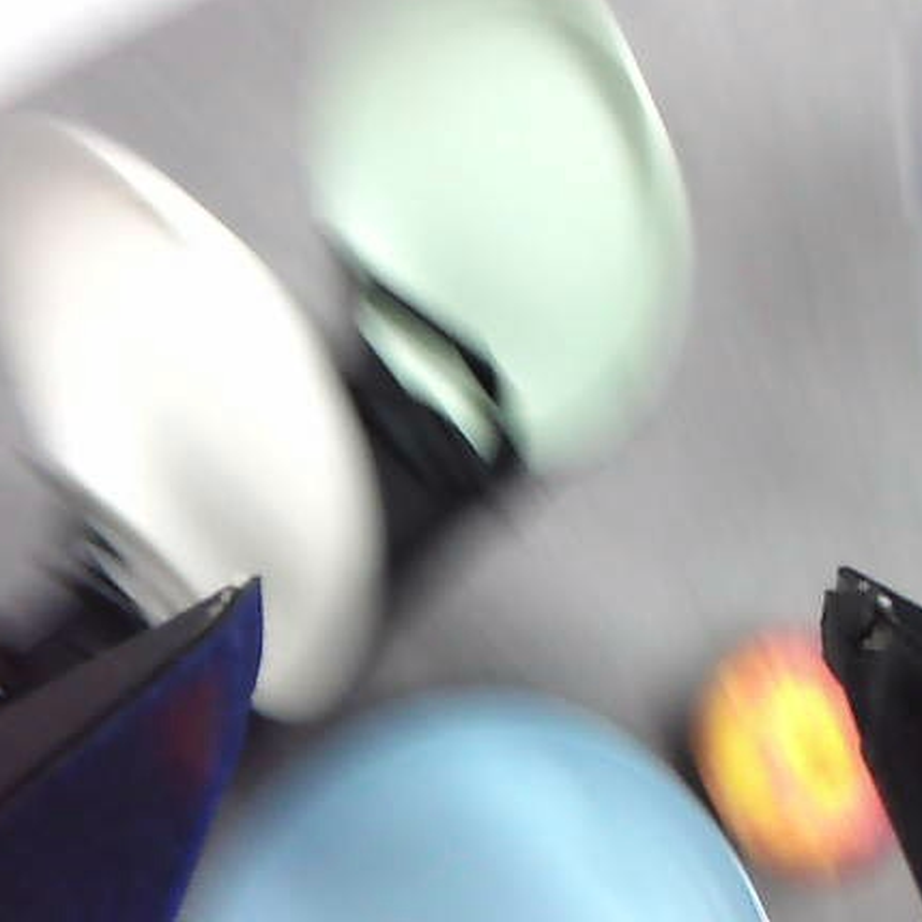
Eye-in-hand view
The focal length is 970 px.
Q: Moving left or right — which one takes the gripper toward the blue plate at pixel (469, 817)?
A: left
Q: Is the apple at a distance of more than 10 centimeters from the gripper's fingertips, in a straight line? Write 1 for yes and 0 for no.
A: 1
Q: After a forward step of 10 centimeters, would the gripper's fingertips sit short of the blue plate at pixel (469, 817)? Write 1 for yes and 0 for no.
A: 1
